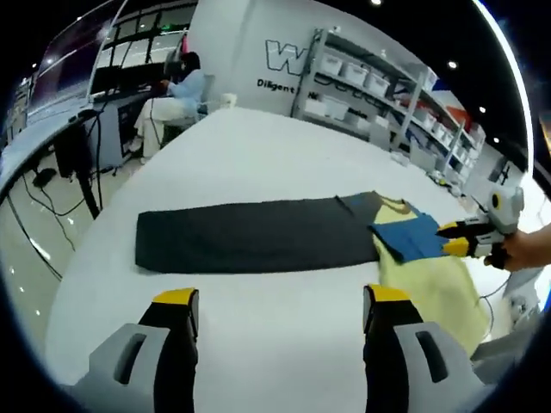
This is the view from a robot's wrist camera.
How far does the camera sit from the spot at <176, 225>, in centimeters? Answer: 19.1 centimeters
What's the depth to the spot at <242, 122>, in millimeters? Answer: 632 millimeters
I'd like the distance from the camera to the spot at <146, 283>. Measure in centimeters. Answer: 12.9 centimeters
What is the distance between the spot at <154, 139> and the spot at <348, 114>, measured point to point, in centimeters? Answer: 255.8 centimeters
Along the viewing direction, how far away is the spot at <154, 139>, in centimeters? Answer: 147.8 centimeters
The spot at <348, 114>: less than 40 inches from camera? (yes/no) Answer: no
